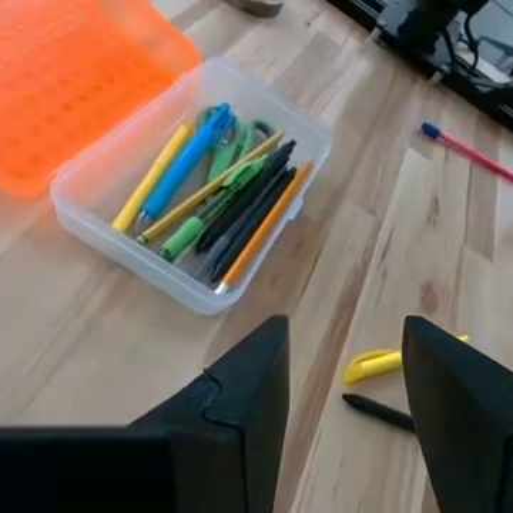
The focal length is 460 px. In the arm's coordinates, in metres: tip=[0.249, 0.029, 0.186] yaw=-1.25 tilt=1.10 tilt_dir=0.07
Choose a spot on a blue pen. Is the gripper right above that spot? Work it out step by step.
Blue pen: pixel (220, 121)
Where the gripper would land: (175, 506)
Error right in the picture ≈ -0.025 m (measured in the arm's xy plane; from this camera angle, the point appears right of the landing spot)
Error up in the picture ≈ 0.278 m
Picture right, in the arm's axes = (cos(yaw), sin(yaw)) = (cos(-1.25), sin(-1.25)) = (0.315, -0.949)
Picture up, in the arm's axes = (-sin(yaw), cos(yaw)) = (0.949, 0.315)
Move = error right × picture right + error up × picture up = -0.025 × (0.315, -0.949) + 0.278 × (0.949, 0.315) = (0.256, 0.111) m
New position = tip + move = (0.249, 0.029) + (0.256, 0.111) = (0.505, 0.140) m
Length of the move = √(0.256² + 0.111²) = 0.279 m
Lined up (within 0.02 m)? 0.279 ≥ 0.02, so no
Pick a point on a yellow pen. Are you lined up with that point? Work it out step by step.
Yellow pen: pixel (185, 130)
Where the gripper would land: (175, 506)
Error right in the picture ≈ -0.048 m (measured in the arm's xy plane; from this camera angle, the point appears right of the landing spot)
Error up in the picture ≈ 0.268 m
Picture right, in the arm's axes = (cos(yaw), sin(yaw)) = (cos(-1.25), sin(-1.25)) = (0.315, -0.949)
Picture up, in the arm's axes = (-sin(yaw), cos(yaw)) = (0.949, 0.315)
Move = error right × picture right + error up × picture up = -0.048 × (0.315, -0.949) + 0.268 × (0.949, 0.315) = (0.239, 0.130) m
New position = tip + move = (0.249, 0.029) + (0.239, 0.130) = (0.488, 0.159) m
Length of the move = √(0.239² + 0.130²) = 0.272 m
Lined up (within 0.02 m)? 0.272 ≥ 0.02, so no
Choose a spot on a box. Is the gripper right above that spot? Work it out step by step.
Box: pixel (94, 184)
Where the gripper would land: (175, 506)
Error right in the picture ≈ -0.095 m
Error up in the picture ≈ 0.186 m
Picture right, in the arm's axes = (cos(yaw), sin(yaw)) = (cos(-1.25), sin(-1.25)) = (0.315, -0.949)
Picture up, in the arm's axes = (-sin(yaw), cos(yaw)) = (0.949, 0.315)
Move = error right × picture right + error up × picture up = -0.095 × (0.315, -0.949) + 0.186 × (0.949, 0.315) = (0.147, 0.149) m
New position = tip + move = (0.249, 0.029) + (0.147, 0.149) = (0.396, 0.178) m
Length of the move = √(0.147² + 0.149²) = 0.209 m
Lined up (within 0.02 m)? 0.209 ≥ 0.02, so no
